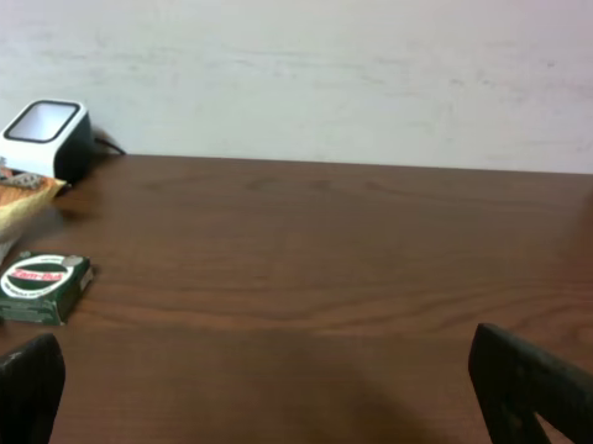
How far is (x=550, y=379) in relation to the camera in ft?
0.247

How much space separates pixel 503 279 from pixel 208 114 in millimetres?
425

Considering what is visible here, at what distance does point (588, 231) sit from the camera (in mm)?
518

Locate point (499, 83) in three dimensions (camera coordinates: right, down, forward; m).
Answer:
(0.285, -0.196, 0.591)

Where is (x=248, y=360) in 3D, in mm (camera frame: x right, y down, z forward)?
(-36, 103, 295)

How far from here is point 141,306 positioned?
328mm

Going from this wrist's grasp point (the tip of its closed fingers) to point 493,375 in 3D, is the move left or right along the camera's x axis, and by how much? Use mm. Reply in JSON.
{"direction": "right", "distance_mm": 52}

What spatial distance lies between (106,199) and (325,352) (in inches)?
12.90

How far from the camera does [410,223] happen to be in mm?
492

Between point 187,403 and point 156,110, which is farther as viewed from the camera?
point 156,110

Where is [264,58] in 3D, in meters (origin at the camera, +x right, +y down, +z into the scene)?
(-0.044, -0.223, 0.542)

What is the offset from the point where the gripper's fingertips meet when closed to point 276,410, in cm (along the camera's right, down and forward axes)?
(-0.4, 9.0, 17.0)

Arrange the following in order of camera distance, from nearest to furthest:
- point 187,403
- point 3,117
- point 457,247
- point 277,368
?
point 187,403, point 277,368, point 457,247, point 3,117

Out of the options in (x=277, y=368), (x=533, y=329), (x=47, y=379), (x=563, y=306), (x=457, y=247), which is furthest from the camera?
(x=457, y=247)

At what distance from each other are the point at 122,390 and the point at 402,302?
241 millimetres

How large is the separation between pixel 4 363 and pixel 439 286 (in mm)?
376

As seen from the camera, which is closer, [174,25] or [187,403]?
[187,403]

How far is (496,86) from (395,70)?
0.148m

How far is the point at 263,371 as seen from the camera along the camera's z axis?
28.8 centimetres

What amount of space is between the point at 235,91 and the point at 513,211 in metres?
0.404

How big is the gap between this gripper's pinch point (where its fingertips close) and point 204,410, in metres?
0.192

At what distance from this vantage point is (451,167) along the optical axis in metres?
0.652

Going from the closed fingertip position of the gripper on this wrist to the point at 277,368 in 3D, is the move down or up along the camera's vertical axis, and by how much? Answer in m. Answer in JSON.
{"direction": "down", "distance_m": 0.072}

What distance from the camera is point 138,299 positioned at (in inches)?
13.18

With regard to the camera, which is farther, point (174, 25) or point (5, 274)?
point (174, 25)

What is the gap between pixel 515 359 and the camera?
8.4 cm

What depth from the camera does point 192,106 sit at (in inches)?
22.23
